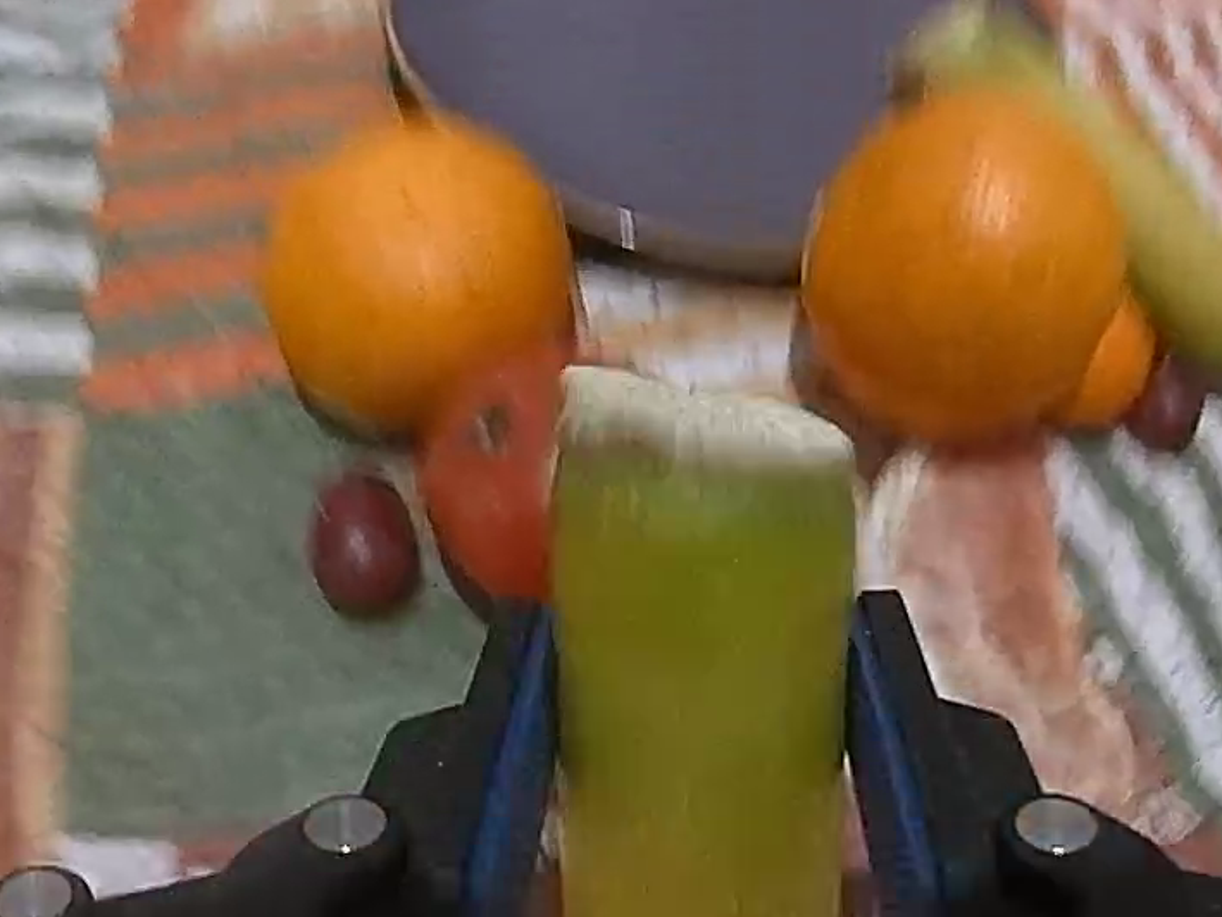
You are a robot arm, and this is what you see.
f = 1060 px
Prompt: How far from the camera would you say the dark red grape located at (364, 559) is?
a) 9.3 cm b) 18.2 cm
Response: b

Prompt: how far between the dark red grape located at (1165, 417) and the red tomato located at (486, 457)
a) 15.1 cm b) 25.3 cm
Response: a

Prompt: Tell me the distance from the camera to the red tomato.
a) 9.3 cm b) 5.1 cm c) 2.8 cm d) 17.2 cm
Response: d

